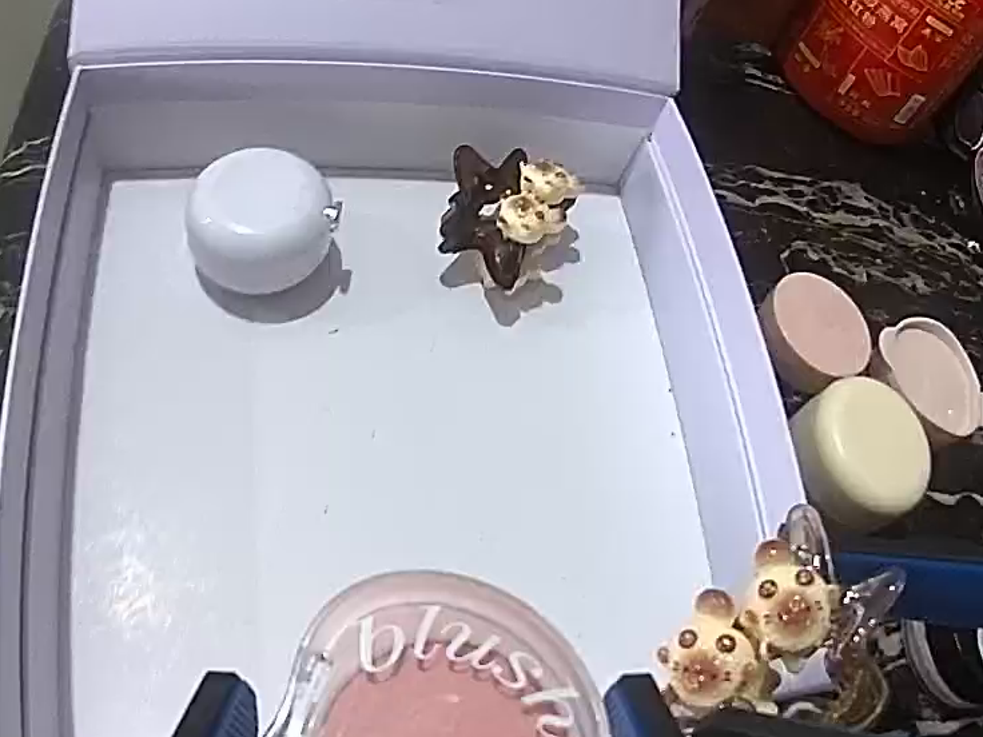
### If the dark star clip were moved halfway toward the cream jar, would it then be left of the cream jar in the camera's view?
yes

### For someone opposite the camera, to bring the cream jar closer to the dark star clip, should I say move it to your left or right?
right

